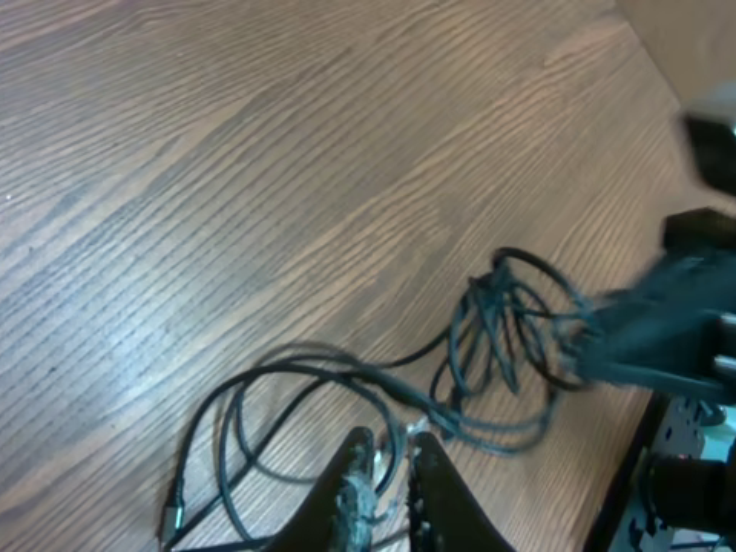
Operator: what's the gap in depth from pixel (98, 256) to pixel (181, 83)
(Unit: cm) Return JSON.
Robot: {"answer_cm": 5.4}
Operator: If I drew a straight line from pixel (98, 256) to pixel (632, 129), how long would it be? (Unit: cm) Return JSON.
Robot: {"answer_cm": 66.2}
Operator: Give the 3D distance separating pixel (201, 450) and pixel (292, 319). (Unit: cm) Return JSON.
Robot: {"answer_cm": 10.5}
Operator: What's the z-distance of pixel (632, 129) from the camera? (Unit: cm) Return JSON.
Robot: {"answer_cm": 66.4}
Operator: What's the extra depth of pixel (292, 319) beyond pixel (678, 367)? (Unit: cm) Return JSON.
Robot: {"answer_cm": 16.9}
Operator: What's the range from the camera to pixel (201, 450)? (Unit: cm) Return JSON.
Robot: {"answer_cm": 32.0}
Operator: Please report the distance between the lens and pixel (94, 287). (Unit: cm) Return JSON.
Robot: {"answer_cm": 31.5}
